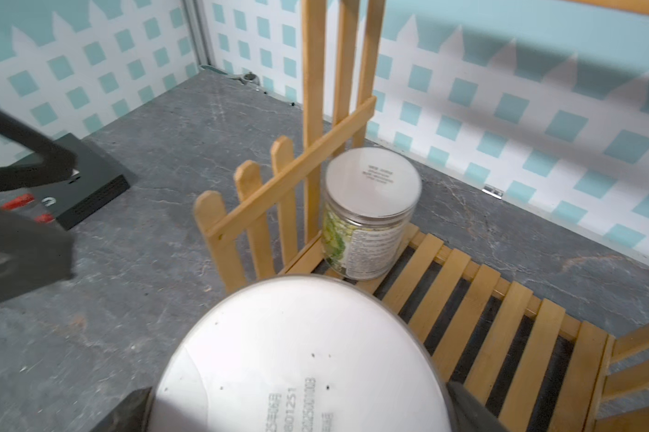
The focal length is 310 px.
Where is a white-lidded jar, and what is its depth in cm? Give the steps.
Pixel: (372, 180)
Edges: (324, 211), (411, 216)
Span in pixels = √((411 - 324)² + (216 - 211)²) = 87 px
Actual span ≈ 7.5 cm
Distance from the camera = focal length × actual span / span in pixels = 310 × 7.5 / 87 = 26.7 cm
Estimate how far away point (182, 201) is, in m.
0.44
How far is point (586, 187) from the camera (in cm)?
38.7
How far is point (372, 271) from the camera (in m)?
0.32
